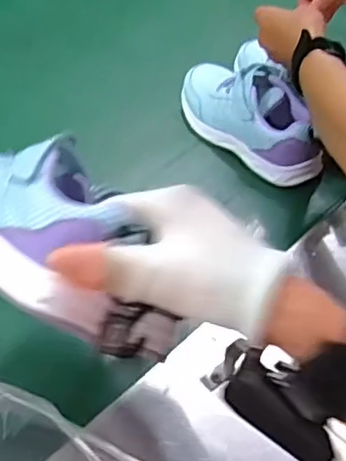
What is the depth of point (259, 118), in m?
0.685
